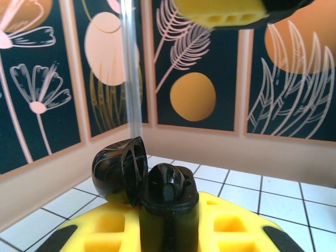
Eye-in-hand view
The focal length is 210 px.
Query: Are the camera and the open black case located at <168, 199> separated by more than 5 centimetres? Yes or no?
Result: yes
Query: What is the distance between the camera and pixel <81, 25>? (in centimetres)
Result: 62.5
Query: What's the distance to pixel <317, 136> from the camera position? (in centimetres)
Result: 62.0
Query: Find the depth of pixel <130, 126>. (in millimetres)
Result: 893
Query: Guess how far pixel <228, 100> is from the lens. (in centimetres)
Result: 71.2
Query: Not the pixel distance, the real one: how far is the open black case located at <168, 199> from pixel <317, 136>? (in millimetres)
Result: 717
